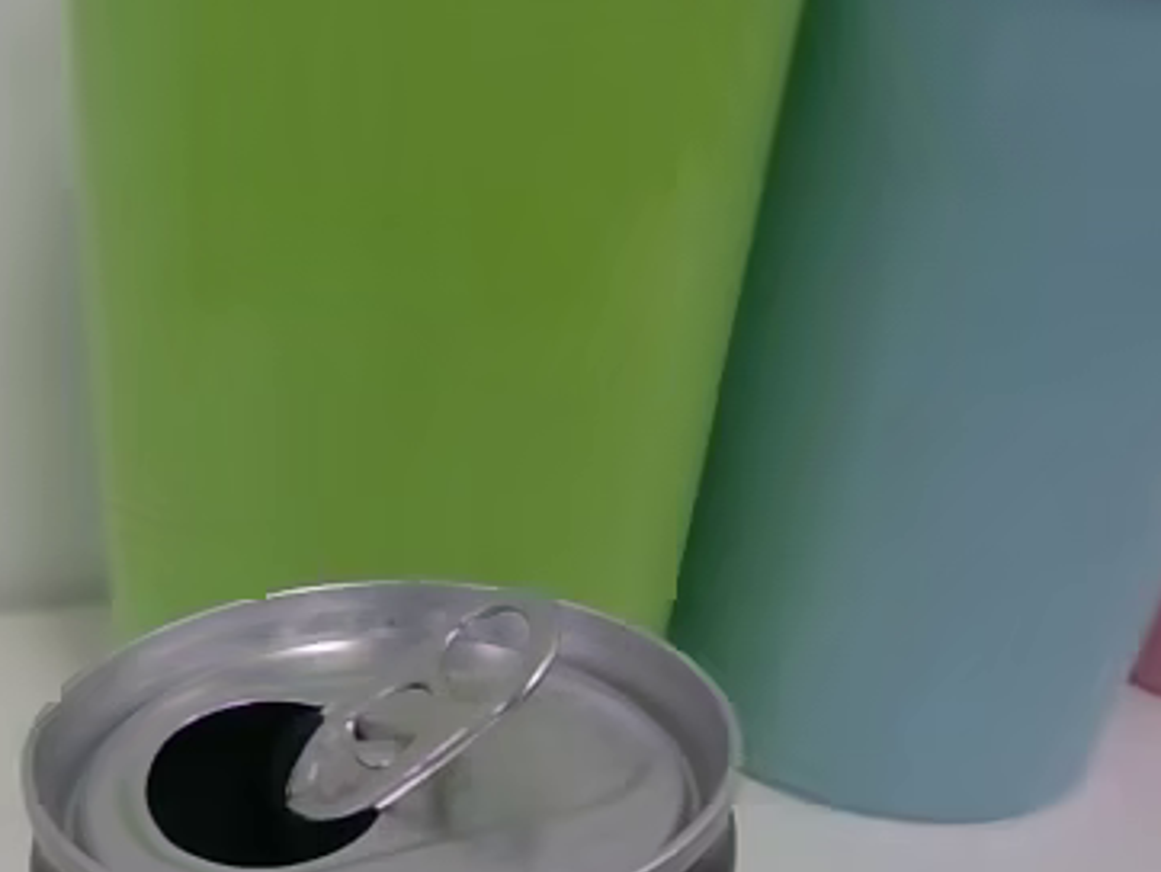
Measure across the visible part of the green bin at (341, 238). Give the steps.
Actual span ≈ 14.2 cm
Opposite edges: (88, 254), (745, 254)
Apparent span = 745 - 88 = 657 px
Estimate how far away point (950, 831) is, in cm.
37.3
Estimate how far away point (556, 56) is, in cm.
21.8
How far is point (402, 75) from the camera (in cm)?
21.7
